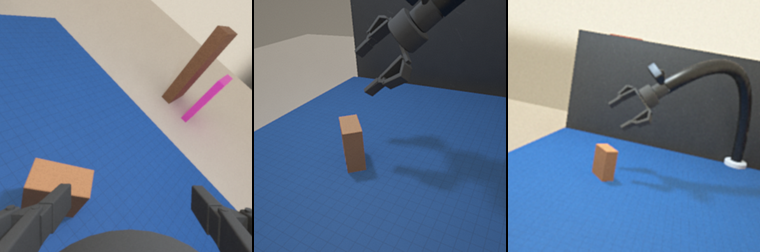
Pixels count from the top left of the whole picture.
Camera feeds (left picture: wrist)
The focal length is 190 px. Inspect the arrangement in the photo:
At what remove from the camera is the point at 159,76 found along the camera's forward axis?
232.7 cm

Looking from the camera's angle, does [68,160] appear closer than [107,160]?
Yes

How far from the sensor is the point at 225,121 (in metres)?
2.396

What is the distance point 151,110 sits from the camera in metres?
1.826

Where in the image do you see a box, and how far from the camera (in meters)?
(52, 177), 0.224 meters

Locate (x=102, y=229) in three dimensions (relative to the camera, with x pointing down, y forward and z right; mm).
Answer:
(165, 298, -37)

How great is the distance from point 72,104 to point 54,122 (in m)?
0.069

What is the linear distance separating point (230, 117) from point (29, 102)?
2.727m

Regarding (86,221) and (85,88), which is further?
(85,88)

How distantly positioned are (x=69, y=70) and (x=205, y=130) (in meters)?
1.879

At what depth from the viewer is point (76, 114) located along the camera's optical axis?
1.367 ft

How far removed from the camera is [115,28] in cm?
262.1

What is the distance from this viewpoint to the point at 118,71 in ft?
6.512

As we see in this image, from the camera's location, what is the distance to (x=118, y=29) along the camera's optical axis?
2.633 meters

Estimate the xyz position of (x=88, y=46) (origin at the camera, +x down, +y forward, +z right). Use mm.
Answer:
(-860, 2034, -396)

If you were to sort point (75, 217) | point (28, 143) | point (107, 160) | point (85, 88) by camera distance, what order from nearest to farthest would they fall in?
point (75, 217)
point (28, 143)
point (107, 160)
point (85, 88)

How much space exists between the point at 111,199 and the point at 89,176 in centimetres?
11.3

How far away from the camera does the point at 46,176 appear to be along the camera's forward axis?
8.73 inches
